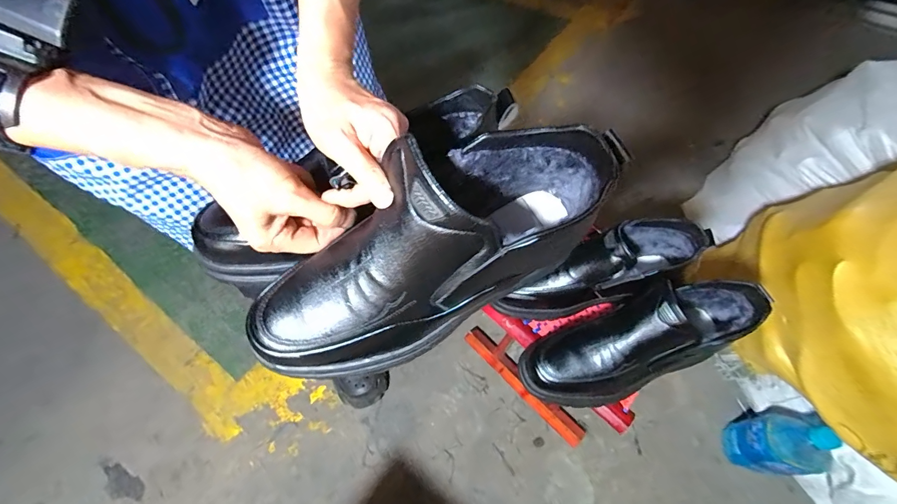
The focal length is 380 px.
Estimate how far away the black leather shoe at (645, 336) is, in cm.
49.4
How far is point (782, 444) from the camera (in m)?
0.628
